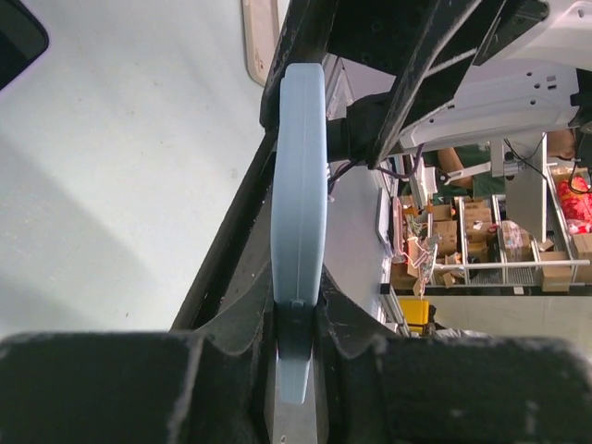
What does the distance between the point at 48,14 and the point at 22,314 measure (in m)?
0.19

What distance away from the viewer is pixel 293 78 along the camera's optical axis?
0.327 ft

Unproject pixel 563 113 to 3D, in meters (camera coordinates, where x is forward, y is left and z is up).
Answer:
(0.393, -0.291, 0.123)

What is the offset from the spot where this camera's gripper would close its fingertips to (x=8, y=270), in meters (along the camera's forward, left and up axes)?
(0.048, 0.159, -0.008)

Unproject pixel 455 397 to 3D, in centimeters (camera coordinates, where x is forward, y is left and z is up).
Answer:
(3.0, -1.3, -1.5)

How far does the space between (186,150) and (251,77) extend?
0.17m

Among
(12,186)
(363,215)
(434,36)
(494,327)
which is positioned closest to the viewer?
(434,36)

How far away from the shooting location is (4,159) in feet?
0.66

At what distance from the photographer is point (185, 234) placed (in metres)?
0.32

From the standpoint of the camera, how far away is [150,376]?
3.2 centimetres

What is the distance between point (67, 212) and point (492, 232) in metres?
4.65

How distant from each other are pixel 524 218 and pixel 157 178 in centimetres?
111.4

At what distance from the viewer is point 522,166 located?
3.214 feet

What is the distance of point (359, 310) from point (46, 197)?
21.5cm

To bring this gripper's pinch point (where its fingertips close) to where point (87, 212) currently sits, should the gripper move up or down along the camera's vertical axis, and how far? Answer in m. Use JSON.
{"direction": "up", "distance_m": 0.026}

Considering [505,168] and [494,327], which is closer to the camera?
[505,168]

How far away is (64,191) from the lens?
22.8 centimetres

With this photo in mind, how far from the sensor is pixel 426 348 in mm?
33

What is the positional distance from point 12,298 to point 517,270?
479.9cm

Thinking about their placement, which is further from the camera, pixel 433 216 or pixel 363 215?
pixel 433 216

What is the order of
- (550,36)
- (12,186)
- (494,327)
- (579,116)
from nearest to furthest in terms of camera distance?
(12,186), (550,36), (579,116), (494,327)

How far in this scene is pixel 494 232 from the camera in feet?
13.78

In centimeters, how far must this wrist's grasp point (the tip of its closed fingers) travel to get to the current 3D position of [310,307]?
5.2

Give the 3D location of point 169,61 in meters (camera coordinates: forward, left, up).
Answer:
(0.321, 0.116, 0.146)

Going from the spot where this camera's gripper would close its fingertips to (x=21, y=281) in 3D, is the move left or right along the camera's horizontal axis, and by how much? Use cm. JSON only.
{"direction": "left", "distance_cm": 15.5}

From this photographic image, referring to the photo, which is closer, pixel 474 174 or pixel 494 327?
pixel 474 174

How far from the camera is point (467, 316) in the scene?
174.57 inches
